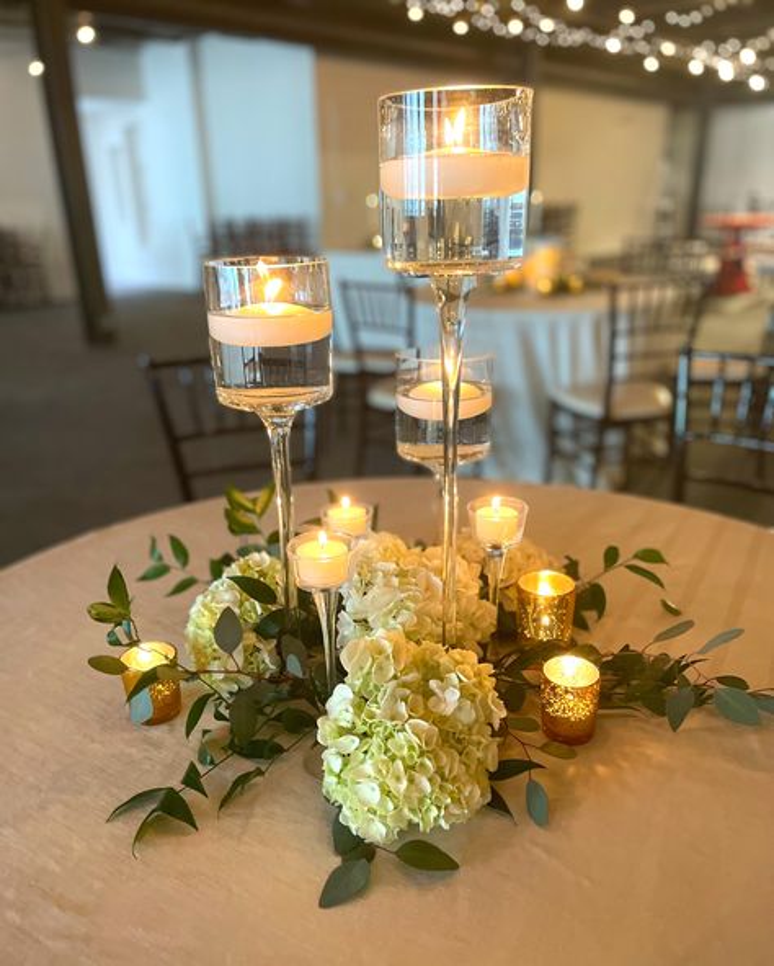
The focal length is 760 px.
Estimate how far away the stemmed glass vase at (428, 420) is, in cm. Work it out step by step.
Opposite edges: (439, 359), (439, 484)
Real size ≈ 15.3 cm
Size in the image = 484 - 359 = 125 px
Distance from the camera = focal length * real size / size in the image = 760 * 15.3 / 125 = 93.0 cm
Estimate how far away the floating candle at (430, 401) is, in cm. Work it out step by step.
Opposite edges: (396, 401), (491, 401)
Real size ≈ 11.4 cm
Size in the image = 491 - 396 = 95 px
Distance from the camera = focal length * real size / size in the image = 760 * 11.4 / 95 = 91.2 cm
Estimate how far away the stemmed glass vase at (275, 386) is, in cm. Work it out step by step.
Opposite edges: (266, 256), (291, 606)
Real size ≈ 34.4 cm
Size in the image = sqrt((291 - 266)^2 + (606 - 256)^2) = 351 px
Distance from the camera = focal length * real size / size in the image = 760 * 34.4 / 351 = 74.5 cm
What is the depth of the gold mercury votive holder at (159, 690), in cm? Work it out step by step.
Opposite edges: (152, 641), (152, 725)
Real size ≈ 8.9 cm
Size in the image = 725 - 641 = 84 px
Distance from the camera = focal length * real size / size in the image = 760 * 8.9 / 84 = 80.5 cm
